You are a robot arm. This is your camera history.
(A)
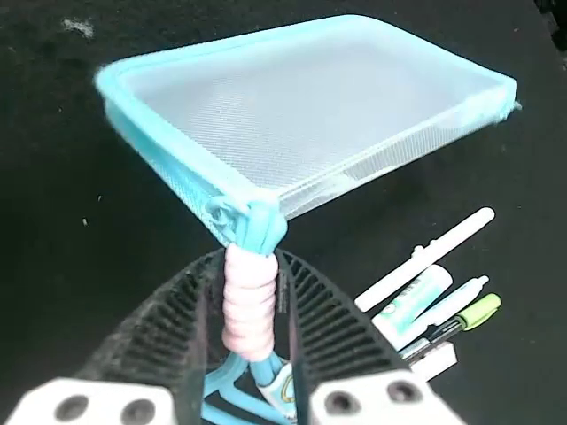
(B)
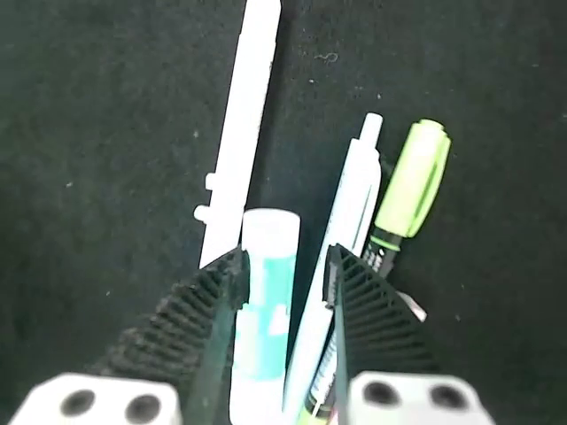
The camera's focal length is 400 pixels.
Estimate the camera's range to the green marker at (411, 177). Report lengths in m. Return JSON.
{"estimate_m": 0.147}

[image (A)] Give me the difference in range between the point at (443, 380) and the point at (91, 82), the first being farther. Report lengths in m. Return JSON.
{"estimate_m": 0.066}

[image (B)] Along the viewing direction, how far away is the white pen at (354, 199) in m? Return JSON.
{"estimate_m": 0.150}

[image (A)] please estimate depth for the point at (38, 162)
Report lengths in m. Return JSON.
{"estimate_m": 0.231}

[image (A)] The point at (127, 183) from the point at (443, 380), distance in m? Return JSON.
{"estimate_m": 0.273}

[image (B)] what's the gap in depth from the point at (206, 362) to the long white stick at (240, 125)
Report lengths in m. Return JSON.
{"estimate_m": 0.053}

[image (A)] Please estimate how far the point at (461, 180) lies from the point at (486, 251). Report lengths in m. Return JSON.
{"estimate_m": 0.063}

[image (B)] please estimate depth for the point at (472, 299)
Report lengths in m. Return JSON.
{"estimate_m": 0.164}

